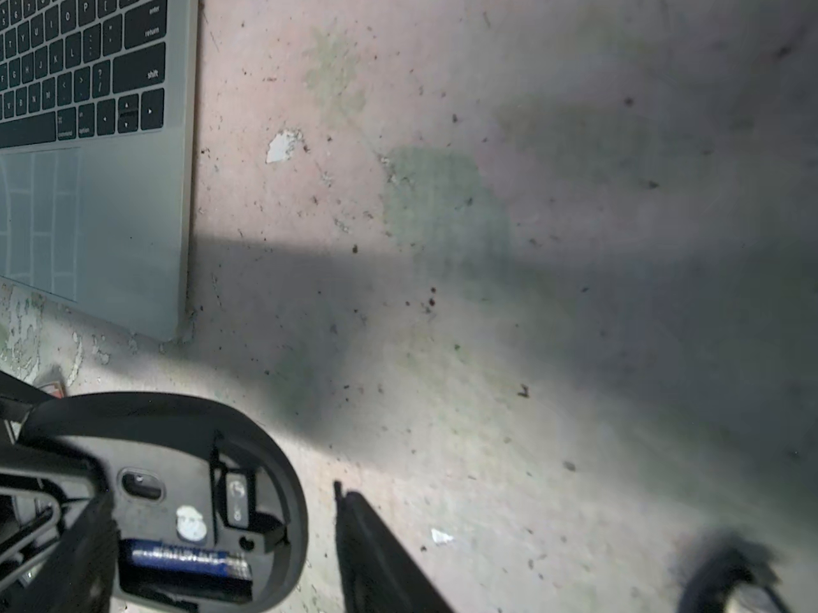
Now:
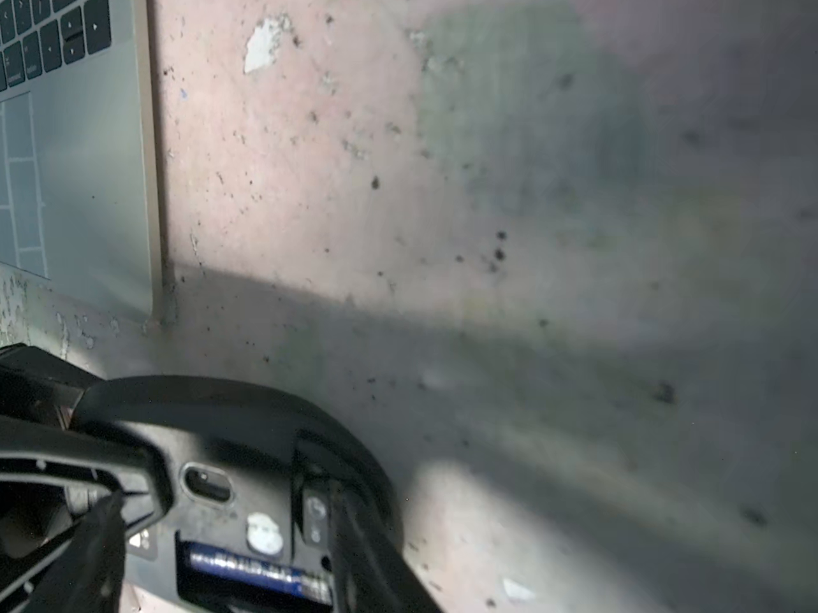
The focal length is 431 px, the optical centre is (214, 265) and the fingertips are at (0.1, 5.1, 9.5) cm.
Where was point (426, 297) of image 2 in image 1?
[386, 328]
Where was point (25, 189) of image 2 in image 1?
[66, 221]
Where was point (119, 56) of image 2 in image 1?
[168, 135]
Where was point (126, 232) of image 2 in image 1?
[157, 267]
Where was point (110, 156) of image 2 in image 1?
[150, 206]
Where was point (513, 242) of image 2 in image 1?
[439, 295]
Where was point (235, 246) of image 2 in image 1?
[248, 284]
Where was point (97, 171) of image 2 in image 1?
[137, 216]
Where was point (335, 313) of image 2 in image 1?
[322, 338]
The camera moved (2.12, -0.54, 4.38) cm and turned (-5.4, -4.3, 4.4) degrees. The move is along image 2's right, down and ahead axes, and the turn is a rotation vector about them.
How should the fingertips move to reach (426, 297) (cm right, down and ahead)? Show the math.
Match in image 1: (386, 328)
Lens distortion: small, but non-square pixels can throw off triangulation
Estimated depth ≈ 9.8 cm
Right of the camera = (x − centre x) × depth / focal length = (426 − 214) × 9.8 / 431 = 4.8 cm
Down from the camera = (y − centre y) × depth / focal length = (297 − 265) × 9.8 / 431 = 0.7 cm
Offset = (right, down, depth) − fingertips = (4.8, 0.7, 9.8) − (0.1, 5.1, 9.5) = (4.7, -4.4, 0.3) cm
Would closing now pinch that exact spot? no
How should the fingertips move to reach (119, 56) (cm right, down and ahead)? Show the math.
Match in image 1: (168, 135)
Lens distortion: small
With the camera's turn undone = (168, 135) rotated by (5.4, 4.3, -4.4) degrees = (188, 93)
Disparity in x = 188 − 119 = 69 px
Pixels from centre = 188 − 214 = -26 px
Depth = (focal length × move right − pixels from centre × move ahead) / disparity = (431 × 2.12 − (-26) × 4.38) / 69 = (913.72 − (-113.88)) / 69 = 1027.6 / 69 = 14.9 cm
Right of the camera ≈ -3.3 cm
Down from the camera ≈ -6.8 cm
Offset = (right, down, depth) − fingertips = (-3.3, -6.8, 14.9) − (0.1, 5.1, 9.5) = (-3.4, -11.9, 5.4) cm
Would closing now pinch that exact spot? no
